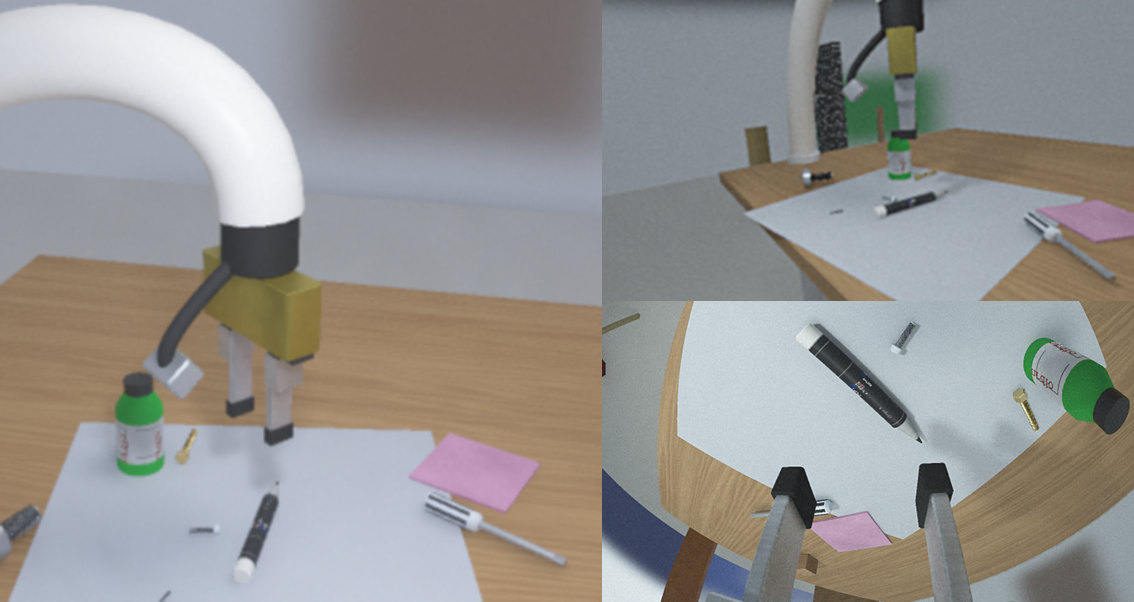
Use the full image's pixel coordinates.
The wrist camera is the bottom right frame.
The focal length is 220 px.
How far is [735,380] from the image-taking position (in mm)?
183

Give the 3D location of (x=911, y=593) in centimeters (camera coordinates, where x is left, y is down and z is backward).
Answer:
(-13.3, 45.4, -60.3)

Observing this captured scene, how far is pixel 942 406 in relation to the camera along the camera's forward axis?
0.194 m

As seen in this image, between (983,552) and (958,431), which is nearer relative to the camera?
(958,431)

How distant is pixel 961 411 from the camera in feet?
0.643

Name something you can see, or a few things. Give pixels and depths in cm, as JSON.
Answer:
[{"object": "marker", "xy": [855, 379], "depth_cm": 16.4}, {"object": "cube", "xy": [807, 564], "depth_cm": 39.4}, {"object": "tile", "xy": [851, 532], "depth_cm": 33.4}, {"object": "bolt", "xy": [902, 339], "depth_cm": 15.2}, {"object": "bottle", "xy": [1076, 384], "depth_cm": 9.6}]

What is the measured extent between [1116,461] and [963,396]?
1.253 ft

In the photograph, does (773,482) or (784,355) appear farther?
(773,482)

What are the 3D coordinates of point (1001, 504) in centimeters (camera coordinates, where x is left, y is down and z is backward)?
(-20.2, 8.3, -29.1)

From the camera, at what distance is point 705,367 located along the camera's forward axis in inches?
6.75

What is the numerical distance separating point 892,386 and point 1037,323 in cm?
14.7

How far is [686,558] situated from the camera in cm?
121.9

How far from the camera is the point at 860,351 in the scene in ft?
0.544

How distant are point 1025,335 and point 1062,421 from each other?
0.126 meters

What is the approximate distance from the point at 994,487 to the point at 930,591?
1.725ft

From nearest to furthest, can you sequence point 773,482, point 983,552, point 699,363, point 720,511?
point 699,363, point 773,482, point 720,511, point 983,552

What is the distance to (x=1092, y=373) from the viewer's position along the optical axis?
0.085m

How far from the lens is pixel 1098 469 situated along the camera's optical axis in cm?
23.8
